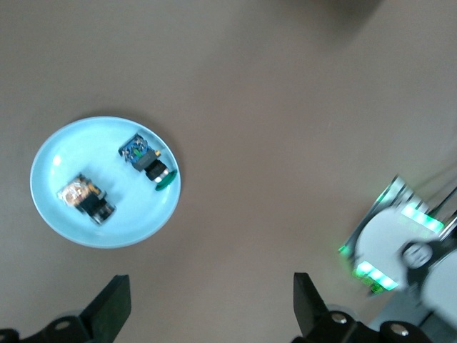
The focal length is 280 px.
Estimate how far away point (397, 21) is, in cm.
45.8
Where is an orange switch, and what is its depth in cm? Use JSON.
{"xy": [87, 199], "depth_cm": 35.6}
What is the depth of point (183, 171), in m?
0.416
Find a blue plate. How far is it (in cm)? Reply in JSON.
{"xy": [57, 150], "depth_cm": 34.9}
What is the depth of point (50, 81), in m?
0.329
